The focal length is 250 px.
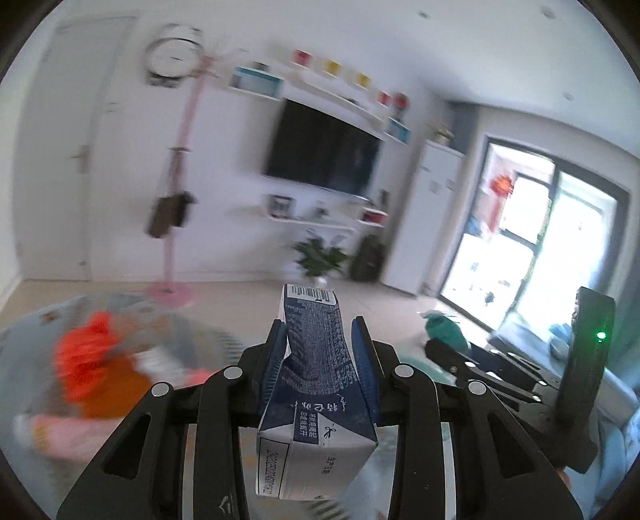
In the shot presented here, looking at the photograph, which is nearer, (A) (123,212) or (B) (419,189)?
(A) (123,212)

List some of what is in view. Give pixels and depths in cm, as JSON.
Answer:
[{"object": "blue-and-white milk carton", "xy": [316, 384], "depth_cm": 8.4}]

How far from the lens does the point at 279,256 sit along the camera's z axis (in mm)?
2098

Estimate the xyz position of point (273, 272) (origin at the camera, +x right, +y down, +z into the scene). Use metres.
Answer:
(-0.415, 0.072, 2.128)

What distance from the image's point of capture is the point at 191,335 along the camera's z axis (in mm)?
330

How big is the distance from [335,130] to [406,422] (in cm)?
208.2

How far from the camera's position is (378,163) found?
2.237 meters

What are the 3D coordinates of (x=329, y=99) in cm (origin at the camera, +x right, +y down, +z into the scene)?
(6.8, -133.1, 167.3)

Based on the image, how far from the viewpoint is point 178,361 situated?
275mm

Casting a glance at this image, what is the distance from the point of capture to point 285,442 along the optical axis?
6.1 centimetres

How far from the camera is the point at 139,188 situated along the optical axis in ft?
4.097

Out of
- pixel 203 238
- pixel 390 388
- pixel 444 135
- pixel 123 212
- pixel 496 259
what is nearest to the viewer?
pixel 390 388

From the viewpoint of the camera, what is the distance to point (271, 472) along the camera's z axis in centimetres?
6.5

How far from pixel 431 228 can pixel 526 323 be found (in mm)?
1373

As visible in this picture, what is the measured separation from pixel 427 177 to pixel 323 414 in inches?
101.88

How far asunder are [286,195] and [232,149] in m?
0.582

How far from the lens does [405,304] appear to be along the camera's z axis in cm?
241.0

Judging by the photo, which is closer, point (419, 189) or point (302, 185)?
point (302, 185)
